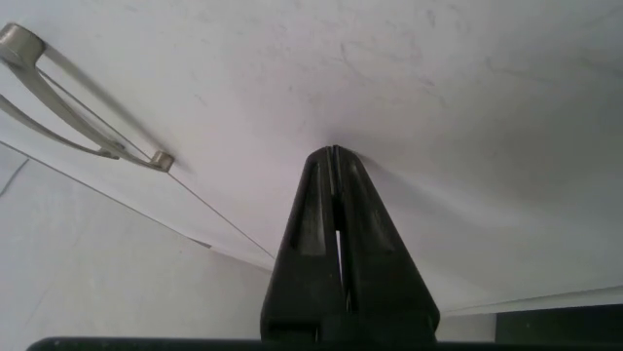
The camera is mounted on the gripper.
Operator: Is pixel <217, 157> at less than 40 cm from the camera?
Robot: Yes.
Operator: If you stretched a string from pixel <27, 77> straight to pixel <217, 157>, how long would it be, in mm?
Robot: Straight line: 108 mm.
